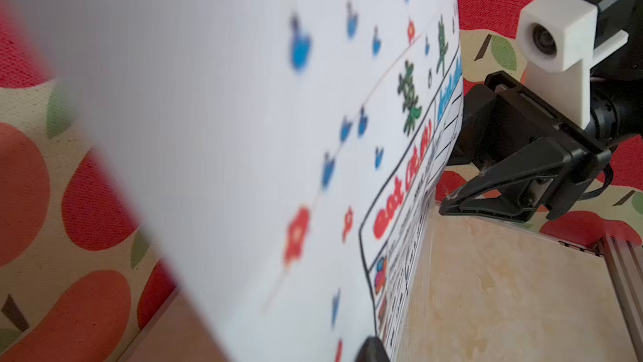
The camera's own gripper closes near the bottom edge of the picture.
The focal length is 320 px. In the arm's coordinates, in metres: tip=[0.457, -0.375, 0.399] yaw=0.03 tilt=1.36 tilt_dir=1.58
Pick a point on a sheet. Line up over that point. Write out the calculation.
Sheet: at (254, 61)
Spot straight below the gripper: (350, 352)
Offset right in the image ~ -0.019 m
Offset up in the image ~ 0.000 m
Image right, in the arm's axes = (cos(yaw), sin(yaw)) = (cos(0.03), sin(0.03)) = (1.000, 0.030)
Image up, in the arm's axes = (-sin(yaw), cos(yaw)) = (-0.030, 1.000)
Move = offset right * image right + offset up * image up = -0.019 * (1.000, 0.030) + 0.000 * (-0.030, 1.000) = (-0.019, -0.001) m
Goal = tip + move = (0.457, -0.375) + (-0.019, -0.001) = (0.438, -0.376) m
Length of the move = sqrt((-0.019)**2 + (-0.001)**2) = 0.019 m
Lined up before the move (within 0.02 m)? 0.019 < 0.02, so yes
